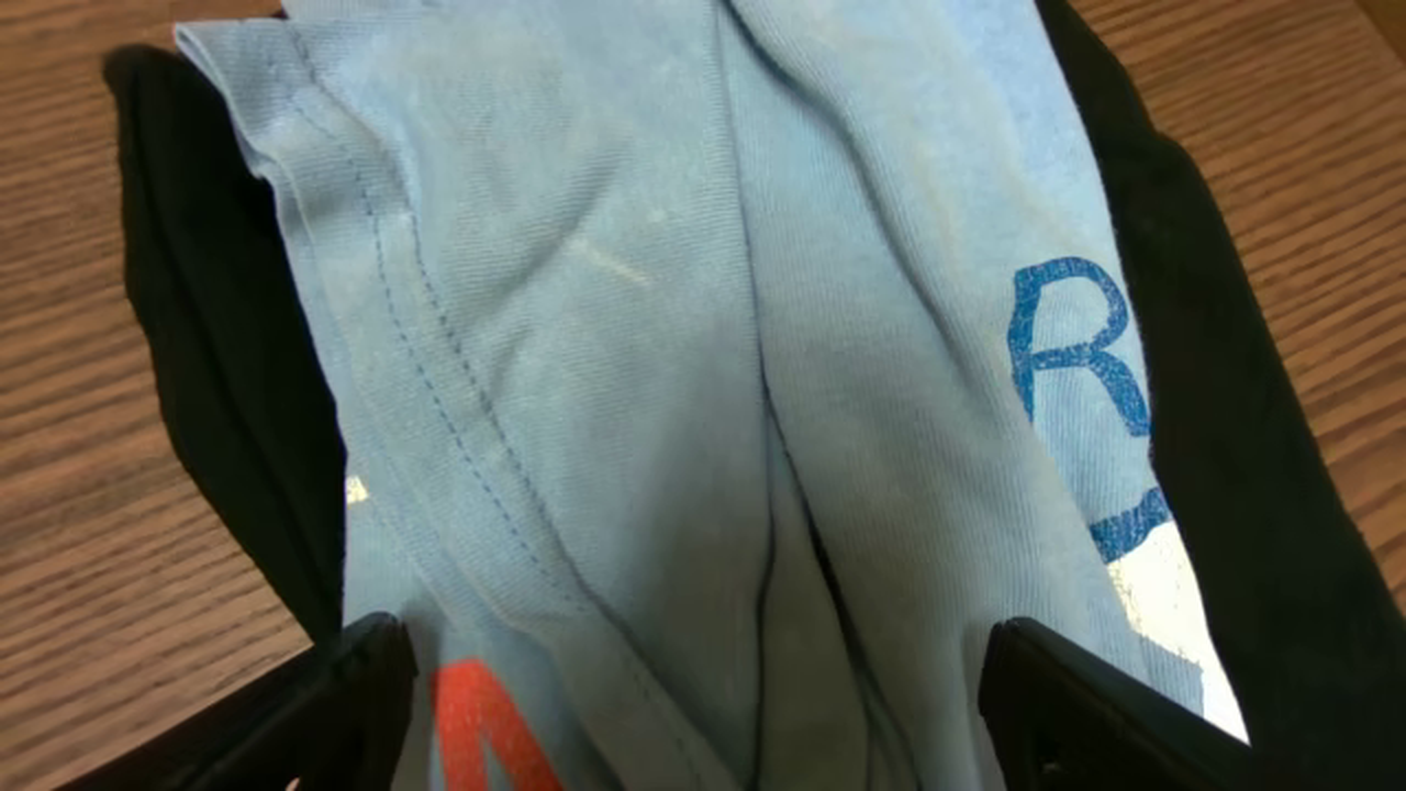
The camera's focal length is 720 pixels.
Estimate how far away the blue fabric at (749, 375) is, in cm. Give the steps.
True size ≈ 12.6 cm
Edge pixels: (347, 446), (1126, 309)
Size in pixels = √((1126 - 347)² + (446 - 309)²) = 791 px
Depth = focal length × true size / size in pixels = 720 × 12.6 / 791 = 11.5 cm
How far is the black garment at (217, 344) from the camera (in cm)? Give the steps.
True size ≈ 2.3 cm
Edge pixels: (154, 363), (304, 319)
Size in pixels = √((304 - 154)² + (363 - 319)²) = 156 px
Depth = focal length × true size / size in pixels = 720 × 2.3 / 156 = 10.6 cm
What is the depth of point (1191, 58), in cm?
17.6
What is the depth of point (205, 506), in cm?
12.2
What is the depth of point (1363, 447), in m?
0.153
